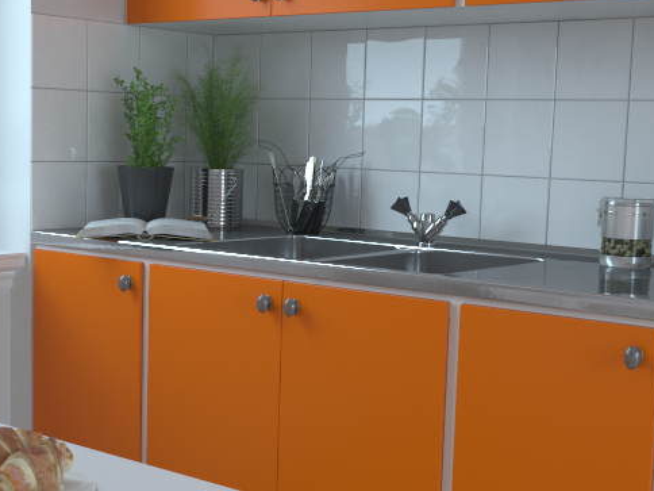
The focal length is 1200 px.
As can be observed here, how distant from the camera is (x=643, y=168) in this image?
2.76m

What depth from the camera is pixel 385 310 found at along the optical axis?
2.40 metres

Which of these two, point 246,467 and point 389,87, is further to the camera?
point 389,87

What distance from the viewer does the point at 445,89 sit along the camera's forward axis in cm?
307

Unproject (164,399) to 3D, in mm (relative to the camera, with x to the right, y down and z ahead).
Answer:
(-384, 363, 2803)

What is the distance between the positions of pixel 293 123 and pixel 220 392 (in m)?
0.98

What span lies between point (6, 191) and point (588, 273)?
5.07ft

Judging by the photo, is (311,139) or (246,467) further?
(311,139)

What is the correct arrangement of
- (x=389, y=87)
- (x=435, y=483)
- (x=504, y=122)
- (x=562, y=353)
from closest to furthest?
(x=562, y=353) → (x=435, y=483) → (x=504, y=122) → (x=389, y=87)

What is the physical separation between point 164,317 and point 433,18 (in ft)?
3.14

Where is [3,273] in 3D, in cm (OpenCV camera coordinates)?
(-84, 7, 309)

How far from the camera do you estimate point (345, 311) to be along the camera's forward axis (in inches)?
96.8

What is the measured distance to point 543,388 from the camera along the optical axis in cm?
219

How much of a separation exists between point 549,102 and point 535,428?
98 cm

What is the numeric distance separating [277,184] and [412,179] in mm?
357

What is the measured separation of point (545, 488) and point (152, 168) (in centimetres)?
140

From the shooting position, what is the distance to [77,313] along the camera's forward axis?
117 inches

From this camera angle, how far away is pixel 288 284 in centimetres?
255

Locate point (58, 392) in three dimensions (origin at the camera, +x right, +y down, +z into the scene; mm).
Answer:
(-687, 377, 3039)

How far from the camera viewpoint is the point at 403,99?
315cm

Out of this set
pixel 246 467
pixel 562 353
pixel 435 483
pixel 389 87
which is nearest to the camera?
pixel 562 353

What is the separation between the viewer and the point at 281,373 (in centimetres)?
257

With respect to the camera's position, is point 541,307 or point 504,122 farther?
point 504,122
